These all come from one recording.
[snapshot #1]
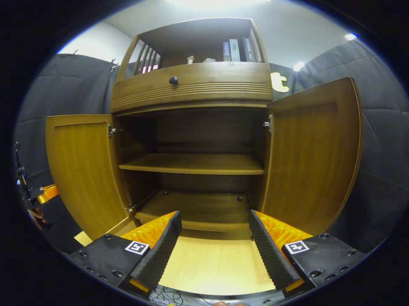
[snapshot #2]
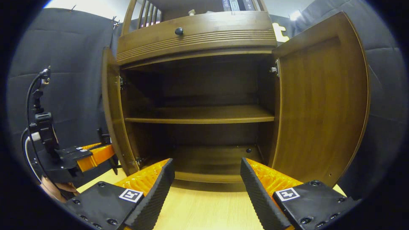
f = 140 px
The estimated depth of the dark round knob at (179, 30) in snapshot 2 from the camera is 32.0 centimeters.
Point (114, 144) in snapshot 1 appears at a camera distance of 45.4 centimeters.
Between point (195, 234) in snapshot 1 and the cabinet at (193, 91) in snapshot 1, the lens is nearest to the cabinet at (193, 91) in snapshot 1.
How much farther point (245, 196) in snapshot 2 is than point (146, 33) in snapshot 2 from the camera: 11.6 centimeters.
